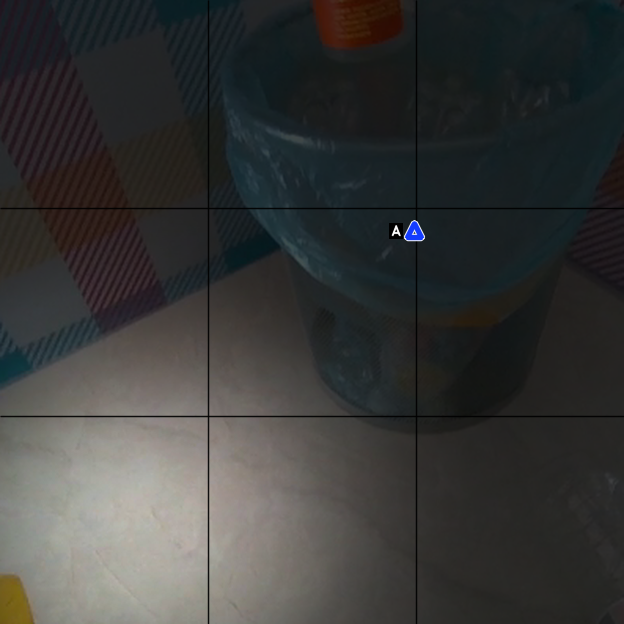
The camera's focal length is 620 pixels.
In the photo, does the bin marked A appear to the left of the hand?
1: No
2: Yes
1
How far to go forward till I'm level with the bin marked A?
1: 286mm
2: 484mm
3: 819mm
1
